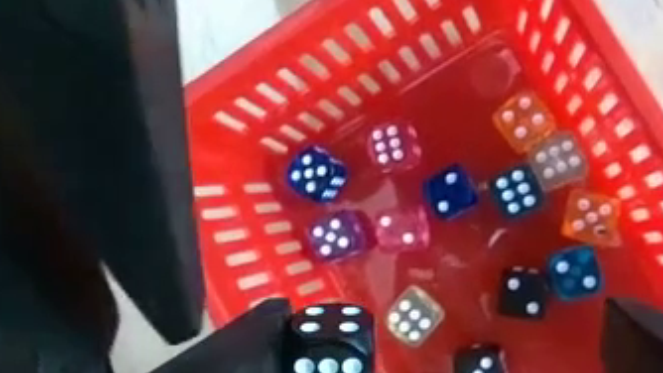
How far back is the black die @ column 328, row 358 relative to the point at column 145, row 264, as seen by the camera?
(1) 2.1 inches
(2) 1.0 inches
(3) 4.4 inches
2
In the actual world, the point at column 586, row 217 is how far from the black die @ column 328, row 358?
(1) 4.1 inches
(2) 14.8 inches
(3) 7.8 inches
(4) 2.1 inches
1
I want to know how far the point at column 223, row 197 is from the camera.
(1) 4.1 inches
(2) 13.1 inches
(3) 7.4 inches
3
How far away does the point at column 421, row 0 sit from the point where this was shot?
(1) 1.7 inches
(2) 13.2 inches
(3) 6.6 inches
(4) 3.3 inches
3
What distance separates the point at column 114, row 248 from the camera?
(1) 1.6 inches
(2) 2.8 inches
2
